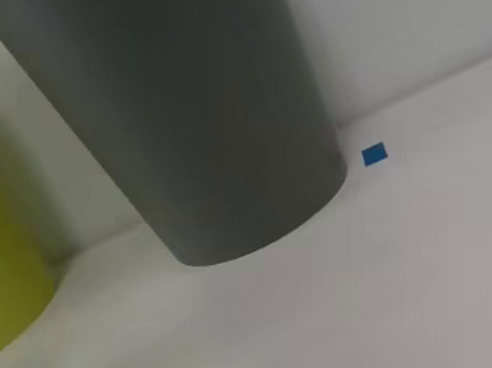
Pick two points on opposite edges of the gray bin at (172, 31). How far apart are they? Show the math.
Physical size ≈ 16.7 cm
Opposite edges: (73, 128), (292, 18)
Apparent size = √((292 − 73)² + (128 − 18)²) = 245 px
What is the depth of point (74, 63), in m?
0.360
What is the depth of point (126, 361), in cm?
37.0
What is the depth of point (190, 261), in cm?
45.1
